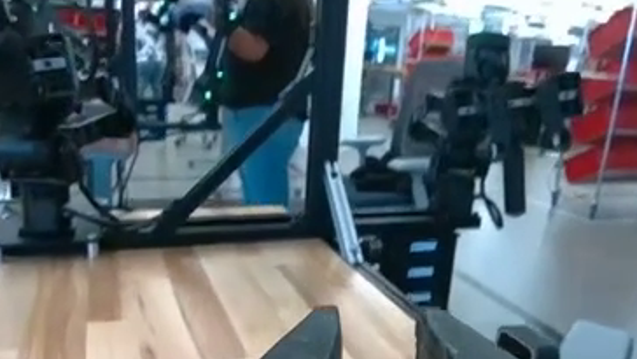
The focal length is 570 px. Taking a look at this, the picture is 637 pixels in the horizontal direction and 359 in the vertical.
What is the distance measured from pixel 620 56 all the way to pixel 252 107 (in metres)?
3.348

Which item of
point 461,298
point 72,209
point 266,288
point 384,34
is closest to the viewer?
point 266,288

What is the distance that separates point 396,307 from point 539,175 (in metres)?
4.818

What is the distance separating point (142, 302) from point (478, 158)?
1.811 feet

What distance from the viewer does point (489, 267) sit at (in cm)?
331.4

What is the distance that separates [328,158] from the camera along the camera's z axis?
810mm

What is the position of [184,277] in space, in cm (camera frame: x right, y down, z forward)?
(-15.7, 11.6, 66.1)

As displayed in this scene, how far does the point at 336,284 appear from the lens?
662mm

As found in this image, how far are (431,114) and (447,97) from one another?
0.133m

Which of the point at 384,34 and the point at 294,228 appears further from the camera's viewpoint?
the point at 384,34

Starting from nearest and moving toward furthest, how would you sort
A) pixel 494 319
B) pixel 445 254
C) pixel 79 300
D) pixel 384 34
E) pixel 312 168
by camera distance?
pixel 79 300 → pixel 312 168 → pixel 445 254 → pixel 494 319 → pixel 384 34

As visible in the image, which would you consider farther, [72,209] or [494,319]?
[494,319]

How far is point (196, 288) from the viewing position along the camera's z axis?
24.93 inches

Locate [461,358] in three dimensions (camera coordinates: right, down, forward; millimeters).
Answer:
(20, 25, 78)

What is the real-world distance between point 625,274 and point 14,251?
3.468 metres

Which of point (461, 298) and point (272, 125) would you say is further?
point (461, 298)

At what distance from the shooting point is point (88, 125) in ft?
2.661

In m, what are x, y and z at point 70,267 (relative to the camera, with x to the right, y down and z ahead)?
(-0.294, 0.105, 0.672)

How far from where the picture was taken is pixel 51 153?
675 mm

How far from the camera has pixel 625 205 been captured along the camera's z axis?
5.002 m

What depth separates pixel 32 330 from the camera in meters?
0.516

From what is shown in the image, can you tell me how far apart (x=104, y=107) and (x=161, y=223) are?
224mm

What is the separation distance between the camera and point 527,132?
31.27 inches
